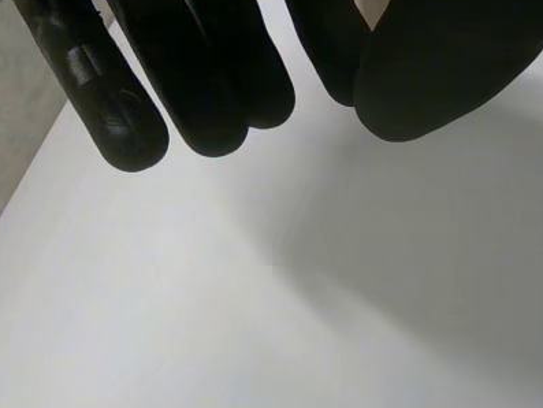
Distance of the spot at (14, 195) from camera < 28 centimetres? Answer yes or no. no
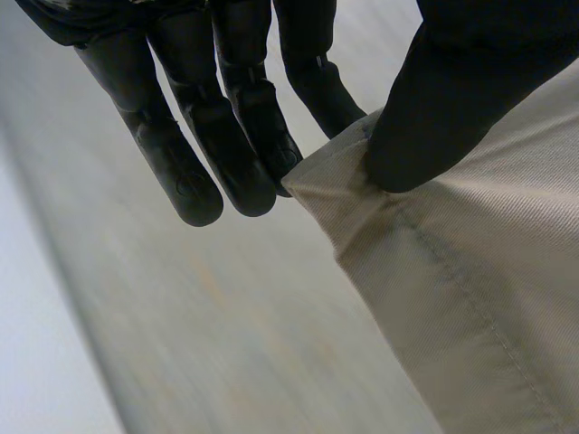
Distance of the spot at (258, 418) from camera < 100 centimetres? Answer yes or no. yes
